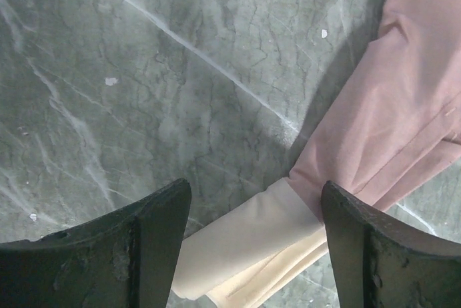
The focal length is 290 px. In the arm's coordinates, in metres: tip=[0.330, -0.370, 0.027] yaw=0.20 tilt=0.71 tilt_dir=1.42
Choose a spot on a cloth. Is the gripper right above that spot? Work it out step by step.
Cloth: at (389, 137)
Going straight down, the gripper lands at: (248, 175)
Error right in the image ≈ 0.080 m
Error up in the image ≈ 0.021 m
Image right, in the arm's axes = (cos(yaw), sin(yaw)) = (cos(0.20), sin(0.20)) = (0.980, 0.199)
Image up, in the arm's axes = (-sin(yaw), cos(yaw)) = (-0.199, 0.980)
Move = error right · image right + error up · image up = 0.080 · (0.980, 0.199) + 0.021 · (-0.199, 0.980) = (0.074, 0.037) m
Target = tip + move = (0.330, -0.370) + (0.074, 0.037) = (0.404, -0.333) m
Distance to move = √(0.074² + 0.037²) = 0.083 m
Lined up (within 0.02 m)? 0.083 ≥ 0.02, so no
